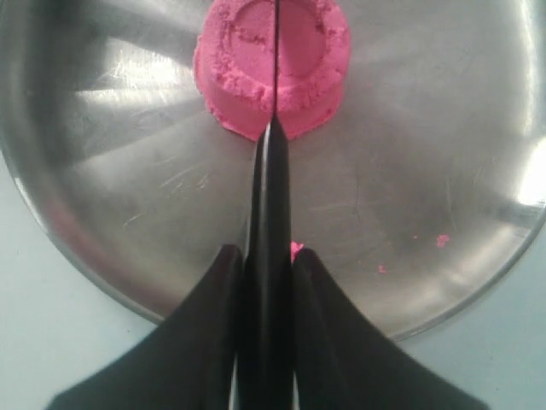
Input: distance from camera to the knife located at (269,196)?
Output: I'd say 12.5 centimeters.
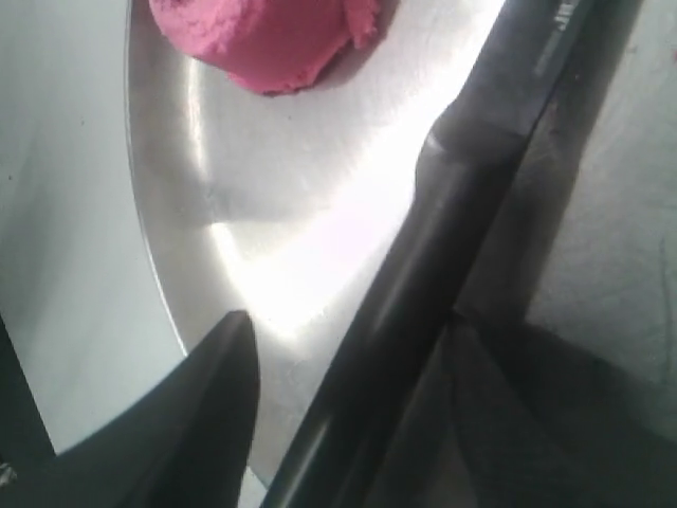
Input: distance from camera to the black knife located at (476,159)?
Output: I'd say 10.8 centimeters.
